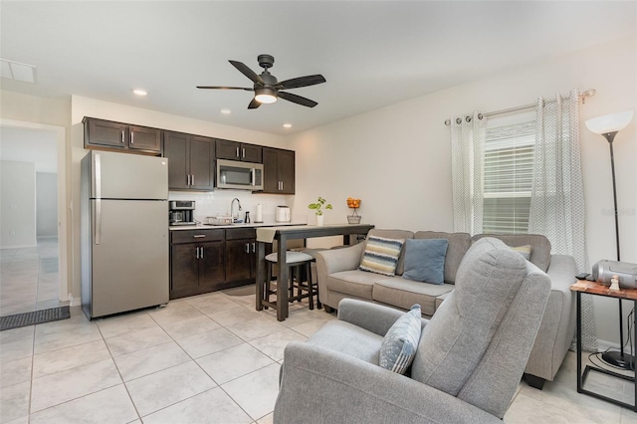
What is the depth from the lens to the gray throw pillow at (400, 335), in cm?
114.6
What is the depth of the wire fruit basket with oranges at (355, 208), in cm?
433.6
